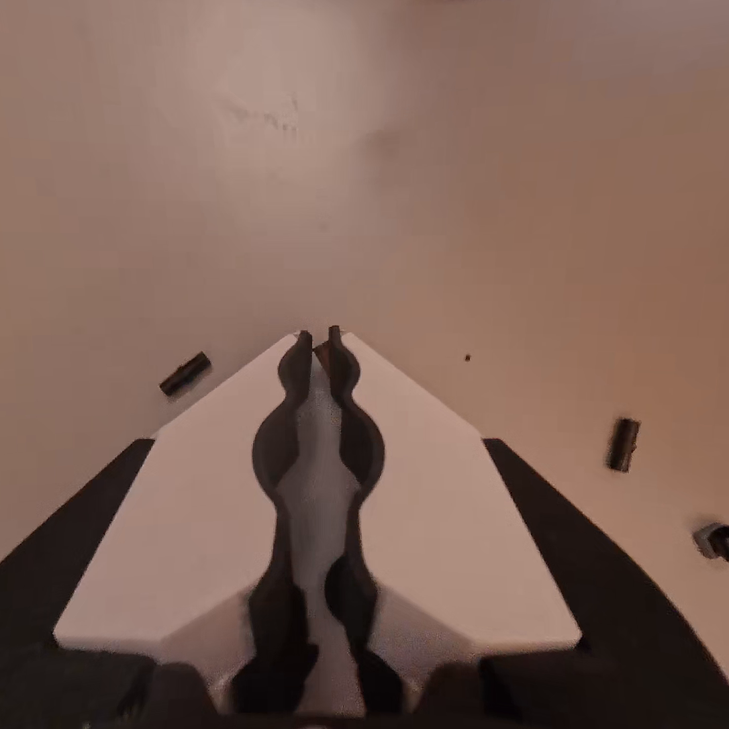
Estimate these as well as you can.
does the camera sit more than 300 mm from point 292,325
nope

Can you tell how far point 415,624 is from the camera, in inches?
2.6 in

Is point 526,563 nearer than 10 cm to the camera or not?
yep

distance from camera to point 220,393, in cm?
10.4 cm

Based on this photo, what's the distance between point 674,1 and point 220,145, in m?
0.147 m

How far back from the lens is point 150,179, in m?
0.162 m

